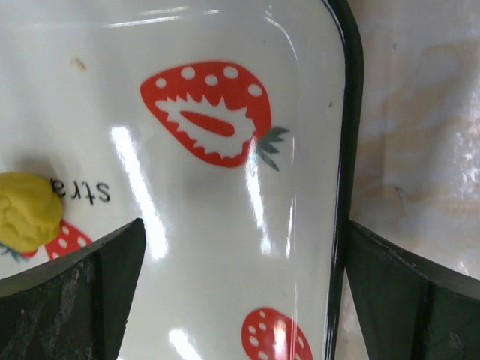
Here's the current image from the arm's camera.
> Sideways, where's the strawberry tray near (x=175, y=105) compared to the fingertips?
3.1 centimeters to the left.
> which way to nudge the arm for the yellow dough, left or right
Left.
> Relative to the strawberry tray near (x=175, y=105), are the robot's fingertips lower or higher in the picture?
Lower.
